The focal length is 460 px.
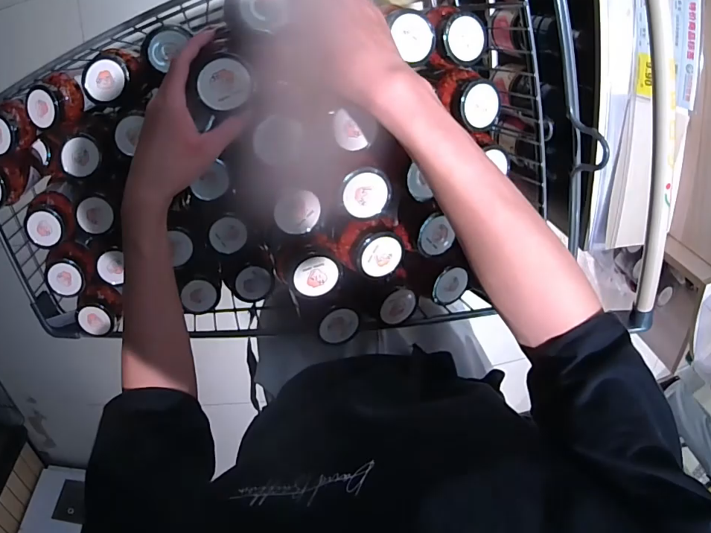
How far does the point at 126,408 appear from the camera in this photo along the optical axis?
371 millimetres

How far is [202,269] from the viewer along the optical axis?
577 millimetres

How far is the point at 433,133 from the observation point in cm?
31.1

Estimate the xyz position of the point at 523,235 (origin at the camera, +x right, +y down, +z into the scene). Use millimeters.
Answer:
(117, -18, 303)

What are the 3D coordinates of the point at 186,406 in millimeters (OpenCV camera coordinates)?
(-152, 135, 395)

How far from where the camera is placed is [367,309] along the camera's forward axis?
1.698ft

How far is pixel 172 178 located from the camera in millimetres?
360

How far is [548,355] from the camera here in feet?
1.02

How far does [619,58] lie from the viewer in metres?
0.49

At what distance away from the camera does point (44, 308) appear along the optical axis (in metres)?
0.59

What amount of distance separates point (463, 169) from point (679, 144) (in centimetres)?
54.2

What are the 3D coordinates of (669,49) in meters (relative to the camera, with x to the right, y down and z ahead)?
(0.313, -0.188, 0.330)

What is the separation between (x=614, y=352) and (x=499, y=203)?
140mm

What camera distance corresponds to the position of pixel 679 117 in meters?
0.57

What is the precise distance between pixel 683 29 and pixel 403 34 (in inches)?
15.18
